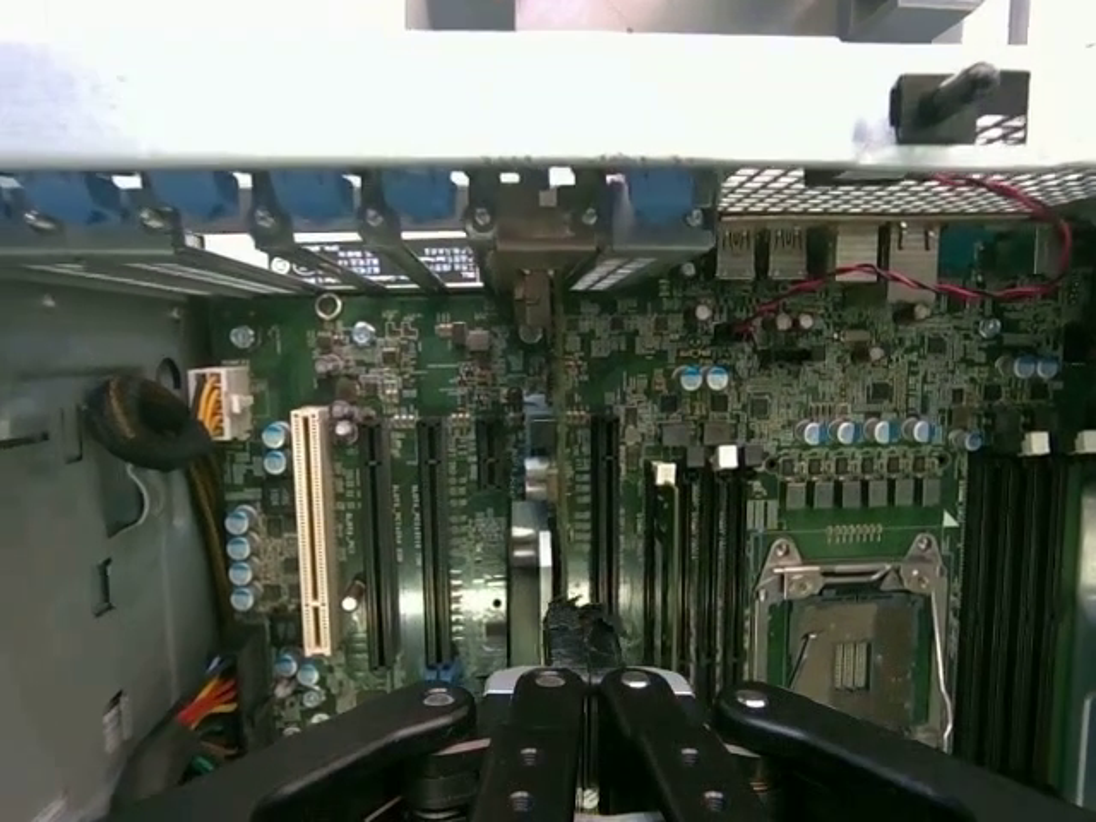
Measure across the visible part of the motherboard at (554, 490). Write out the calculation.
True size ~ 27.5 cm
Edge pixels: (226, 483), (966, 499)
Apparent size = sqrt((966 - 226)**2 + (499 - 483)**2) = 740 px
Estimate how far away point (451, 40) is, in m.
0.09
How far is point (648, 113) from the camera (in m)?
0.09
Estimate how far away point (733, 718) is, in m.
0.10
